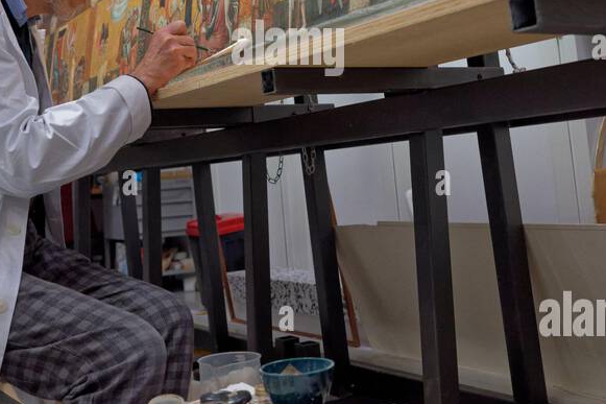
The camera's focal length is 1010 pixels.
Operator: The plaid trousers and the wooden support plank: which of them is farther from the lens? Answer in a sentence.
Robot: I think the plaid trousers.
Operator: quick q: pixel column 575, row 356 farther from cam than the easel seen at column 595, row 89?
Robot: Yes.
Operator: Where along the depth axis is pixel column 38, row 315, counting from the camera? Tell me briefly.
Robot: Somewhere near 177 cm.
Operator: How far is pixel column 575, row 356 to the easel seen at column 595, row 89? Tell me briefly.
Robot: Around 94 cm, point to point.
